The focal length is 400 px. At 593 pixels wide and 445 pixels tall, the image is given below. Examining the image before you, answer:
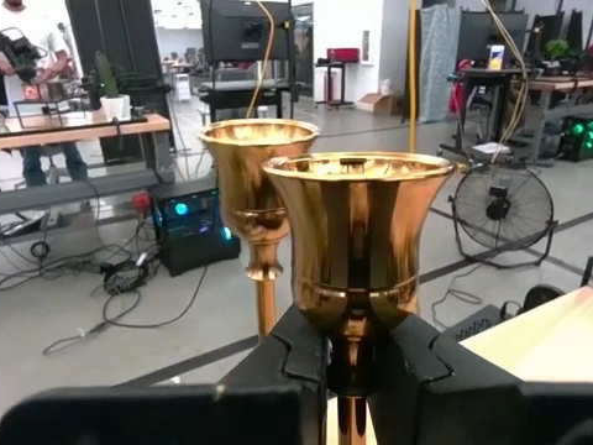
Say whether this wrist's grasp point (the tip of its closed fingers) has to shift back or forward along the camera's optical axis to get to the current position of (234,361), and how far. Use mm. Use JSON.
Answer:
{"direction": "forward", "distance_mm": 1567}

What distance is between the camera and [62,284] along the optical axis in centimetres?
226.9

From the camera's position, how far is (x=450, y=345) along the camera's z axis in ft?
0.225

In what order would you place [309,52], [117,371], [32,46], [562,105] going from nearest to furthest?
[117,371], [32,46], [562,105], [309,52]

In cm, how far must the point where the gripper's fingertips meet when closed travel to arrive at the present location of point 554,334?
29.3

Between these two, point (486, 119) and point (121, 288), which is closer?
point (121, 288)

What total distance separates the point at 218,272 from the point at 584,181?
353.1cm

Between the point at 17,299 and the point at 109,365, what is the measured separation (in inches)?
34.54

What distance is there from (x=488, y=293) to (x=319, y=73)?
17.947 feet

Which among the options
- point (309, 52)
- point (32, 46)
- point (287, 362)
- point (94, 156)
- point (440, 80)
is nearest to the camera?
point (287, 362)

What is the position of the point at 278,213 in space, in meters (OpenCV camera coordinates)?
(-0.005, -0.002, 0.106)

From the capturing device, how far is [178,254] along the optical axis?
90.91 inches

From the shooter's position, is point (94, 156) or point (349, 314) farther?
point (94, 156)

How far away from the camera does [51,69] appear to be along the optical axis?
228.2 centimetres

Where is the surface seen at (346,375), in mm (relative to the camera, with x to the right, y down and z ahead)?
(10, 31, 81)

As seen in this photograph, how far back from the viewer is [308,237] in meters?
0.075

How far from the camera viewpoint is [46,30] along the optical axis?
8.465ft

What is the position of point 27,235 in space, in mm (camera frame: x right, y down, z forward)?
(-1564, 76, 2323)

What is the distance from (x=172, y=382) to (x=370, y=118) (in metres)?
5.382

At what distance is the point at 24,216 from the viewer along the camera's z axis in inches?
95.90

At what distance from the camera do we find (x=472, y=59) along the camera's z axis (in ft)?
12.996

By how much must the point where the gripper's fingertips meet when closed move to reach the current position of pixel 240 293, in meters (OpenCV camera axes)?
(-0.313, 0.362, 2.041)

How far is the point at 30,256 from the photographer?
8.335ft

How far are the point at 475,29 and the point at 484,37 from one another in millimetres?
128

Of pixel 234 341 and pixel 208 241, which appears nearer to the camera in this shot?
pixel 234 341

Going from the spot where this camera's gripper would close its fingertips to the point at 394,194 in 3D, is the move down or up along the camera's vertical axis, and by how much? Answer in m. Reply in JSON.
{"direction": "up", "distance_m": 0.025}

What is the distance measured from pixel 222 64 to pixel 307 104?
456.4cm
